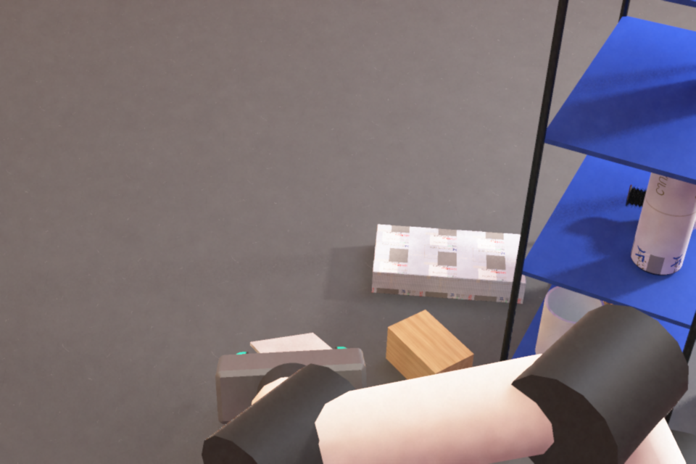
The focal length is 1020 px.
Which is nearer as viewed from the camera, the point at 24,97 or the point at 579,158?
the point at 579,158

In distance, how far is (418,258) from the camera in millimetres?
1280

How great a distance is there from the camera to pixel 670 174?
91.8 centimetres

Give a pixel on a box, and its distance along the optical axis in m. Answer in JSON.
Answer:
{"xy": [445, 263], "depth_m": 1.274}

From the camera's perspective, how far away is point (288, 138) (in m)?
1.560

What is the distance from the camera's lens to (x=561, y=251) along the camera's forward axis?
1.084 m

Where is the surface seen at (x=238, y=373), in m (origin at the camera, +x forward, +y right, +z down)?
(0.938, -0.101, 0.131)

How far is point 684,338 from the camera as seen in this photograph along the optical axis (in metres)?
1.219

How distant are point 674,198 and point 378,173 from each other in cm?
57.0

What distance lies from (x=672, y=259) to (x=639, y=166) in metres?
0.156

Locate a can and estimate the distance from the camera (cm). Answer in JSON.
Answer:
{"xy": [664, 225], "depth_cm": 101.5}

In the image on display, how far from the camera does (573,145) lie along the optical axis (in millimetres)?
949

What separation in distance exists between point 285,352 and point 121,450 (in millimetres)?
228

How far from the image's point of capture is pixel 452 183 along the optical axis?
4.841ft

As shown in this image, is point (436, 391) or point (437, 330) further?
point (437, 330)

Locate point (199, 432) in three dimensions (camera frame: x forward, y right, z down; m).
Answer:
(1.093, -0.160, 0.216)

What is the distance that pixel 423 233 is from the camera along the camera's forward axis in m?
1.321

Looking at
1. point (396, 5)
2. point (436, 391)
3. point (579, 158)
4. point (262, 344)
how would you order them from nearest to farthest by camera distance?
point (436, 391), point (262, 344), point (579, 158), point (396, 5)

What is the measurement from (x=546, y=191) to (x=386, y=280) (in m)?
0.334
